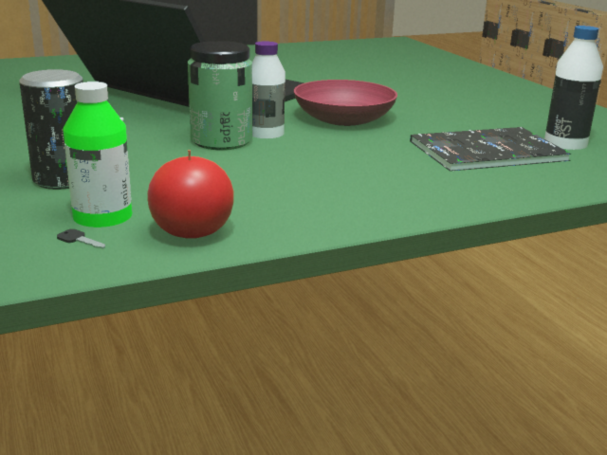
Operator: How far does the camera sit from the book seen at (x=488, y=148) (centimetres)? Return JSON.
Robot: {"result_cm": 98.3}
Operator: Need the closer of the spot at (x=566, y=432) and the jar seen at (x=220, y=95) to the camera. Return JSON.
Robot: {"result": "jar seen at (x=220, y=95)"}
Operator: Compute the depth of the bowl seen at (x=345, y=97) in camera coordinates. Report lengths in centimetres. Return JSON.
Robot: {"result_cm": 117.1}
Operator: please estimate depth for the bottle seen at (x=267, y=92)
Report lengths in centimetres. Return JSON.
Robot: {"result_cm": 100.1}
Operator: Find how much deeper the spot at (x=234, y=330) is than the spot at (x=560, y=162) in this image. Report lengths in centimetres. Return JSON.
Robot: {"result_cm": 103.0}
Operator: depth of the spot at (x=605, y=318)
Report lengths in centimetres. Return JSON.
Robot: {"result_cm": 211.4}
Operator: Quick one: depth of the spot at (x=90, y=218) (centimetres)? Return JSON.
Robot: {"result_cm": 74.8}
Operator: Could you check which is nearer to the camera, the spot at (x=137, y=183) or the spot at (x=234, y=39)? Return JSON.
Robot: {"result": "spot at (x=137, y=183)"}
